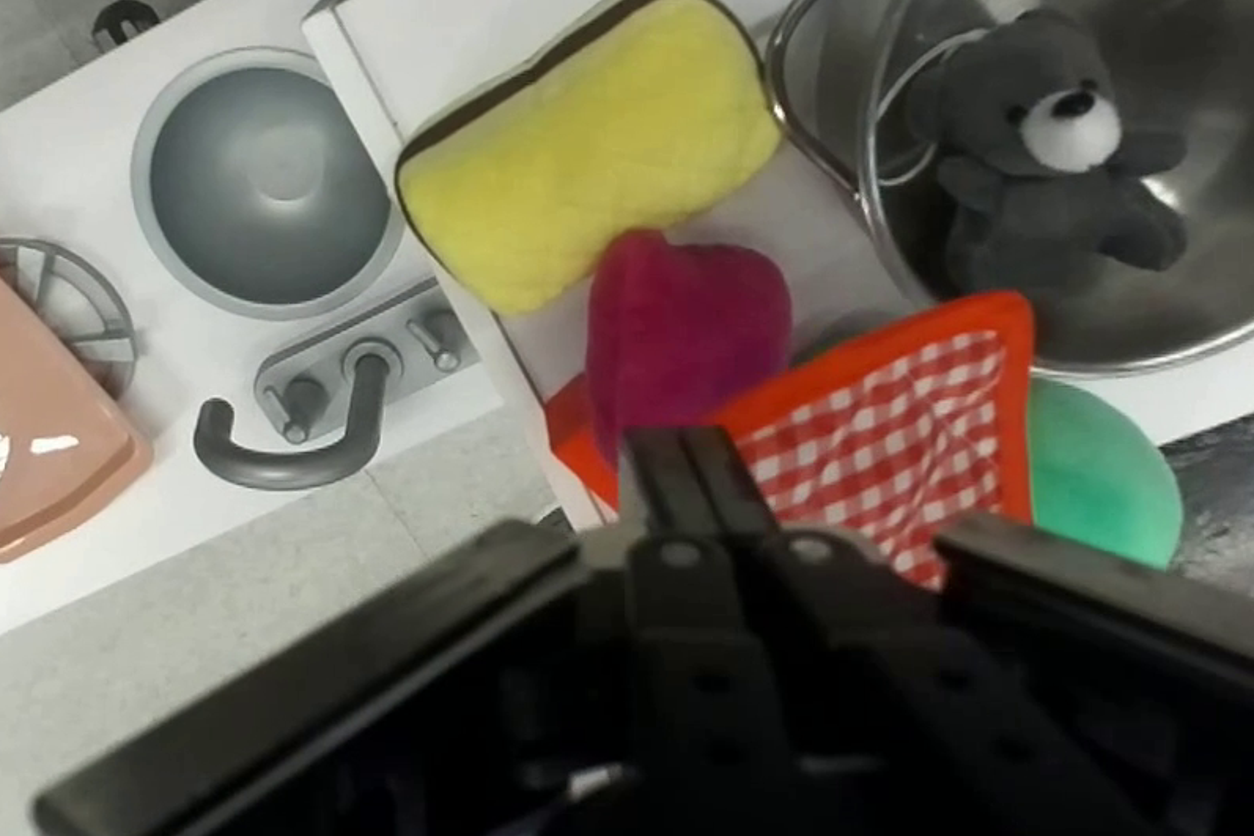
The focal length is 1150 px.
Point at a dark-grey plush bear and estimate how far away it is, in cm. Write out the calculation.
Pixel: (1051, 161)
Edges: (1016, 20), (1083, 274)
Apparent size = sqrt((1083 - 1016)^2 + (274 - 20)^2) = 263 px
Physical size: about 6.2 cm
Depth = focal length * physical size / apparent size = 1150 * 6.2 / 263 = 27.1 cm
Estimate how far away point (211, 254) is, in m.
0.726
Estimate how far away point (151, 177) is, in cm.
70.3
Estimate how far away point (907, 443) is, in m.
0.195
